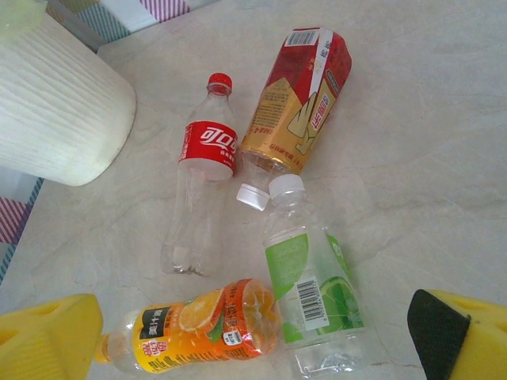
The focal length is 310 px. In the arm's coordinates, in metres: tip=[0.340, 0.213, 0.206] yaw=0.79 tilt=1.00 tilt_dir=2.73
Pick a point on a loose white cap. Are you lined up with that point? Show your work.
Loose white cap: pixel (253, 195)
Spot straight below the gripper: (364, 324)
Error right in the picture ≈ -0.083 m
Error up in the picture ≈ 0.115 m
Picture right, in the arm's axes = (cos(yaw), sin(yaw)) = (cos(0.79), sin(0.79)) = (0.704, 0.710)
Picture up, in the arm's axes = (-sin(yaw), cos(yaw)) = (-0.710, 0.704)
Move = error right × picture right + error up × picture up = -0.083 × (0.704, 0.710) + 0.115 × (-0.710, 0.704) = (-0.140, 0.022) m
Target = tip + move = (0.340, 0.213) + (-0.140, 0.022) = (0.200, 0.235) m
Length of the move = √((-0.140)² + 0.022²) = 0.142 m
Lined up (within 0.02 m)? 0.142 ≥ 0.02, so no
